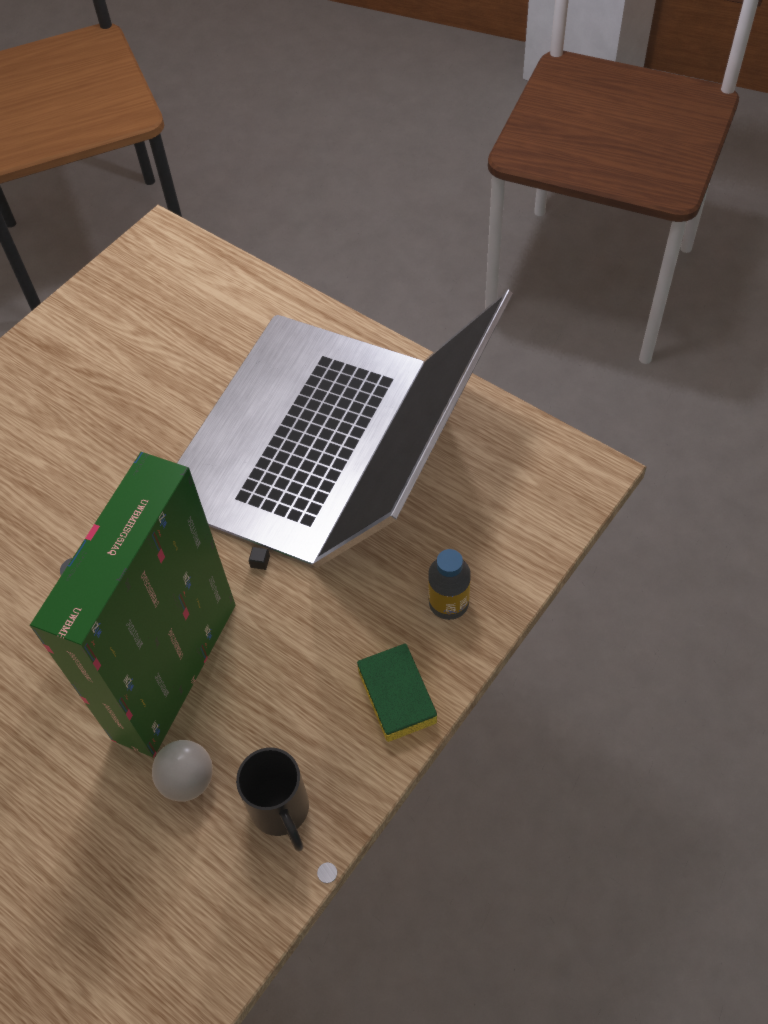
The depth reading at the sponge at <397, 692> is 1.25 metres.
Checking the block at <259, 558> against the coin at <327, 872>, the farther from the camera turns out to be the block.
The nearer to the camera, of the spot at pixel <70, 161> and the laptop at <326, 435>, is the laptop at <326, 435>.
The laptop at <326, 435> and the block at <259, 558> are 0.21 metres apart.
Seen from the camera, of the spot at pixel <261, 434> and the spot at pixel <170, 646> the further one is the spot at pixel <261, 434>.
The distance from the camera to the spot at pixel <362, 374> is 1.53 metres.
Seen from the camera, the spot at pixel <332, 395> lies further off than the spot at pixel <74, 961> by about 0.37 metres.
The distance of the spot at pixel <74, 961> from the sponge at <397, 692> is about 0.44 metres.
